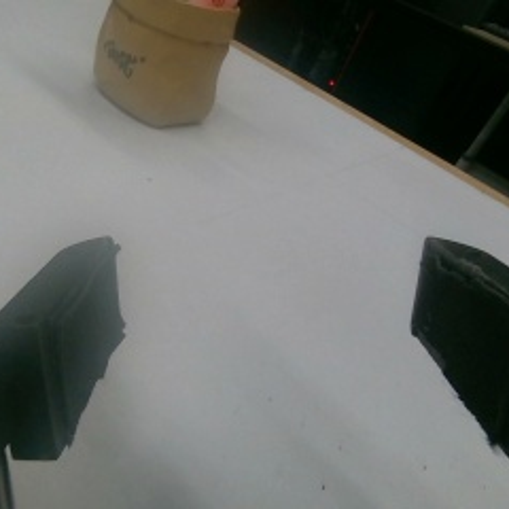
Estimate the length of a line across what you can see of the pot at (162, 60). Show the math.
Actual span ≈ 8.3 cm
Edge pixels: (94, 63), (221, 63)
Apparent span = 221 - 94 = 127 px
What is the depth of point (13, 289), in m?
0.16
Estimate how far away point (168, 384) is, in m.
0.15
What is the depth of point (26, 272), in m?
0.17
